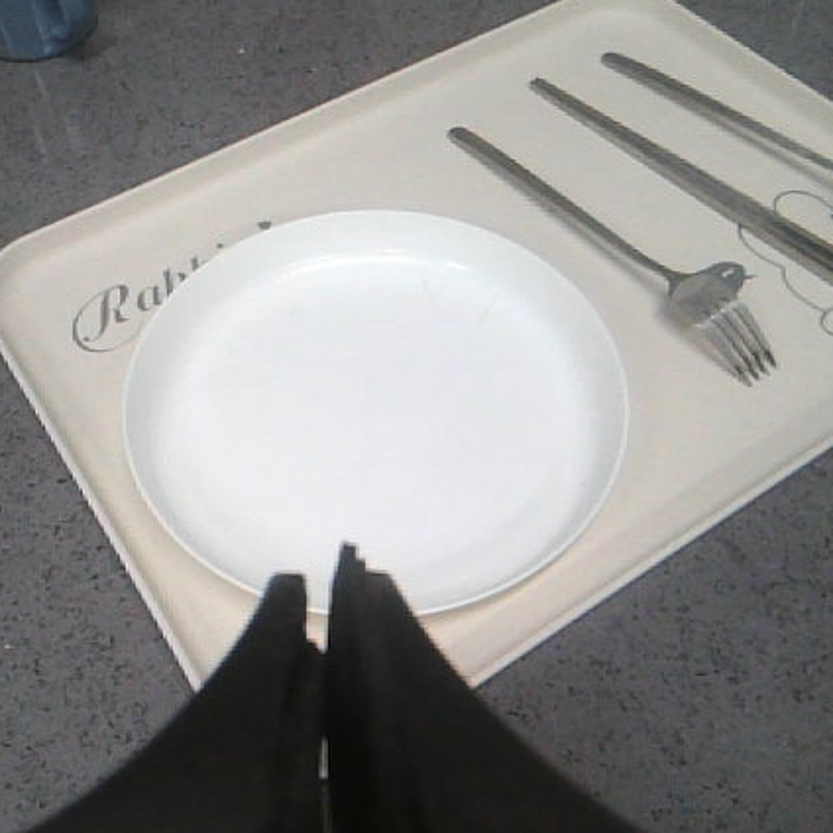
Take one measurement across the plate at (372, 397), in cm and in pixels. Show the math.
Physical size ≈ 18.3 cm
Edge pixels: (124, 396), (626, 425)
Size in the image = √((626 − 124)² + (425 − 396)²) = 503 px
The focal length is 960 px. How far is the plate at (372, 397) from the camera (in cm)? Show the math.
Distance = focal length × physical size ÷ size in the image = 960 × 18.3 ÷ 503 = 34.9 cm
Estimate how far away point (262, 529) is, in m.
0.34
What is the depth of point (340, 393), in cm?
37.3
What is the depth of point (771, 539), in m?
0.33
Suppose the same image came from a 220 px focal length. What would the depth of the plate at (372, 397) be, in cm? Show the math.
Distance = focal length × physical size ÷ size in the image = 220 × 18.3 ÷ 503 = 8.0 cm
